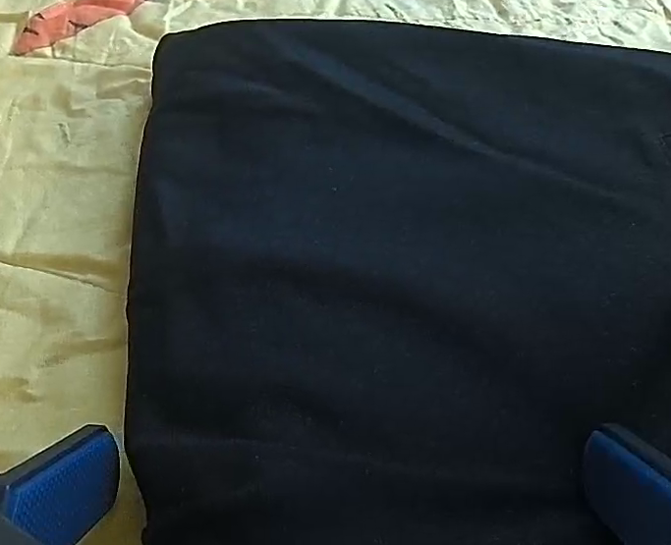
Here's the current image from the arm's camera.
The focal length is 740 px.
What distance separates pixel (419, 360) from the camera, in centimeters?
17 centimeters or so.
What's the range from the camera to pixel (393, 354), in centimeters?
Estimated at 17 centimeters.
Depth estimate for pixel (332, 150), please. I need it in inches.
9 inches.
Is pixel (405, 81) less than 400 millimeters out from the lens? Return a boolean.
True
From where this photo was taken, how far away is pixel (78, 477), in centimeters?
I'd say 12 centimeters.
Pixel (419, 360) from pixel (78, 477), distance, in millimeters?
That's roughly 82 millimeters.
